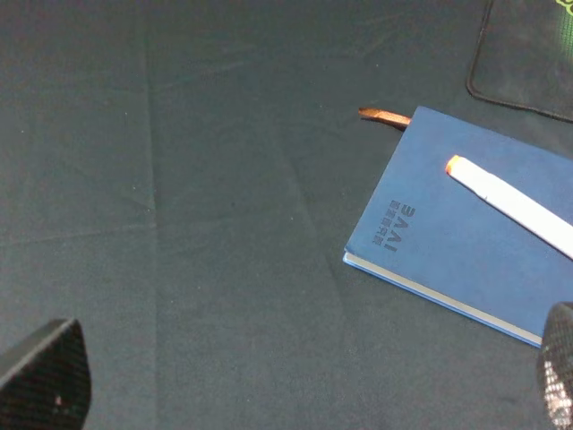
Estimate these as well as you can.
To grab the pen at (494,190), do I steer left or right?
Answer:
right
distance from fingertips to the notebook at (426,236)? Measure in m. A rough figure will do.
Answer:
roughly 0.27 m
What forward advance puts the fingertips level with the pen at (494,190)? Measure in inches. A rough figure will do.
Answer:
roughly 10 in
